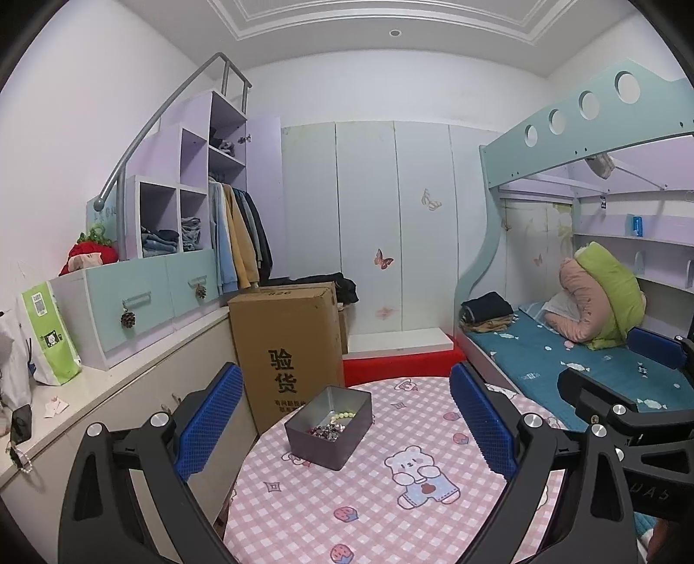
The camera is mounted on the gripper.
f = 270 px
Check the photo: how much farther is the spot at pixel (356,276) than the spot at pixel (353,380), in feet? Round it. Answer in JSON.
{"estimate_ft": 1}
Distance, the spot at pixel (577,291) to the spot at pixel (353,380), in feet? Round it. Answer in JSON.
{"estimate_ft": 5}
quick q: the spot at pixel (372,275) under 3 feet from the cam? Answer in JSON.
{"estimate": false}
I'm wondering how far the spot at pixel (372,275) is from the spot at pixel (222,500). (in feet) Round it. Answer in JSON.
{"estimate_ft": 5}
